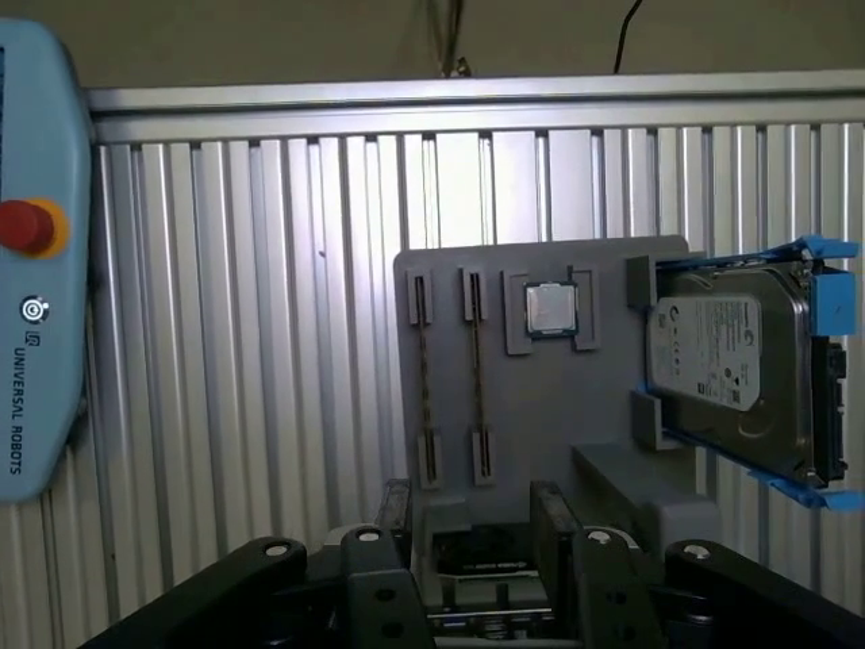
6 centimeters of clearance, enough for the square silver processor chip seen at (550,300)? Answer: Yes.
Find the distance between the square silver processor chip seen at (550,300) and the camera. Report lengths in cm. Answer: Around 35.8 centimeters.
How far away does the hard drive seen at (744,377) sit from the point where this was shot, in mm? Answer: Around 268 millimeters.
